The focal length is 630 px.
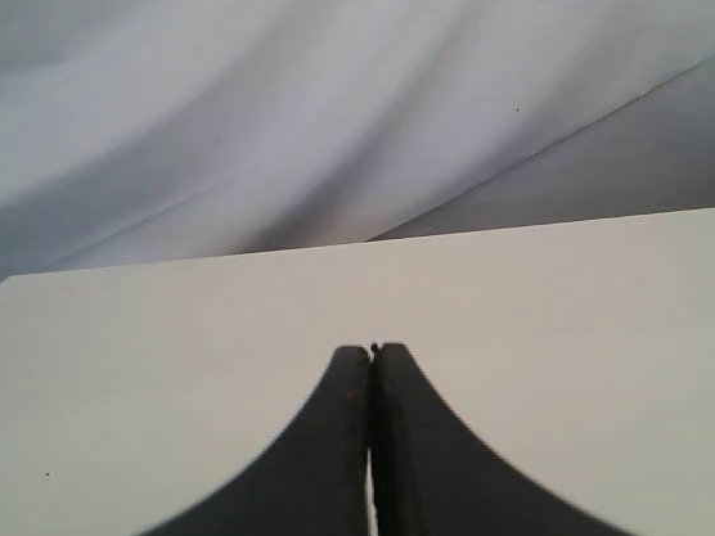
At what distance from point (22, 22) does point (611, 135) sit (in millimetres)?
797

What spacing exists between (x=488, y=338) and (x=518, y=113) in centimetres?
47.7

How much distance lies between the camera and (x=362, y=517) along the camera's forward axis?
6.4 cm

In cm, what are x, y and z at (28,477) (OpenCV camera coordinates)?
(-22.6, 14.4, 44.7)

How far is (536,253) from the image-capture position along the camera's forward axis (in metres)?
0.66

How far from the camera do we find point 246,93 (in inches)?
32.19

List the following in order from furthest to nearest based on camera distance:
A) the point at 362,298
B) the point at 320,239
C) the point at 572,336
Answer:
the point at 320,239, the point at 362,298, the point at 572,336

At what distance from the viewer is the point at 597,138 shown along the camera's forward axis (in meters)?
0.94

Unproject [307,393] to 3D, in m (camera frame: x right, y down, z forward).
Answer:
(-0.038, 0.096, 0.488)

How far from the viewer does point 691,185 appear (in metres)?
0.98

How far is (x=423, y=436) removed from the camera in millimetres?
84

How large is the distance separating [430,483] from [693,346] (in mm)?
476

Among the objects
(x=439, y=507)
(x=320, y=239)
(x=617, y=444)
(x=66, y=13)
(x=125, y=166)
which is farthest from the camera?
(x=320, y=239)

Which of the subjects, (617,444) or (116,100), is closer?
(617,444)

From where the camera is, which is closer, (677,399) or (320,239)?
(677,399)

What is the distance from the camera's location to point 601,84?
88.5cm

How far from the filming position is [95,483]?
0.43 m

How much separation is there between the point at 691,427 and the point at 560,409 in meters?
0.08

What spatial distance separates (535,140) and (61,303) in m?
0.66

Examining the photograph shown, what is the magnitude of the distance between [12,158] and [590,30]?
77.1cm

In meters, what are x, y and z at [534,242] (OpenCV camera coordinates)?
(0.191, -0.028, 0.683)

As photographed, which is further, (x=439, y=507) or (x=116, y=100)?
(x=116, y=100)

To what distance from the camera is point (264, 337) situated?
0.57m
